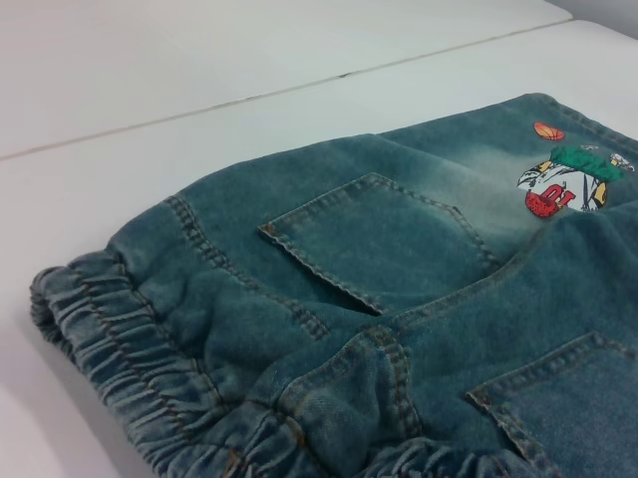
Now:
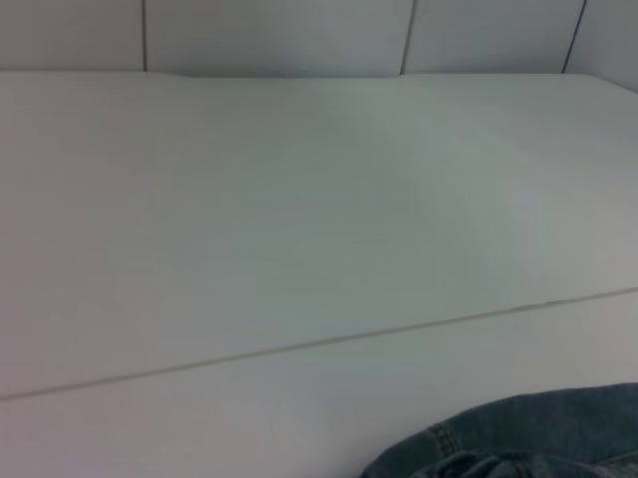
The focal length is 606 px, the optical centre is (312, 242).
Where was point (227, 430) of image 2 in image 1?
out of view
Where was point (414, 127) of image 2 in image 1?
out of view
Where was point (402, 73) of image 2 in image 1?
out of view
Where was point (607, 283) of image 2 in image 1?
[304, 79]
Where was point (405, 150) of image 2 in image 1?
out of view
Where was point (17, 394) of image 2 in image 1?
out of view
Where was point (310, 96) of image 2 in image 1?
out of view
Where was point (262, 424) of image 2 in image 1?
out of view
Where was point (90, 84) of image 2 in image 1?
out of view
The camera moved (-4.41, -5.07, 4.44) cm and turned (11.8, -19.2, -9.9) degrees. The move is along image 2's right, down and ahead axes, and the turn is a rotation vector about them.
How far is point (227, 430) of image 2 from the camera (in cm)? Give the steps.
In image 1: out of view, so can't triangulate
Estimated depth ≈ 31.6 cm
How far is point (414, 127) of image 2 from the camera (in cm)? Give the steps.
In image 1: out of view, so can't triangulate
Estimated depth ≈ 76.6 cm
